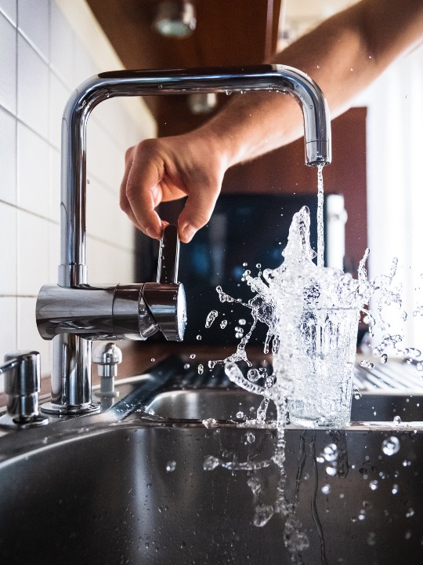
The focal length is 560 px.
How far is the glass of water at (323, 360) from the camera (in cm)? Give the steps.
Opposite edges: (327, 308), (316, 426)
Physical size ≈ 12.9 cm
Size in the image = √((327 - 316)² + (426 - 308)²) = 119 px
Depth = focal length · physical size / size in the image = 560 · 12.9 / 119 = 60.7 cm
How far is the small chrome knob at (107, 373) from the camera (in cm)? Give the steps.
Opposite edges: (107, 342), (107, 396)
Physical size ≈ 7.0 cm
Size in the image = 396 - 342 = 54 px
Depth = focal length · physical size / size in the image = 560 · 7.0 / 54 = 72.6 cm
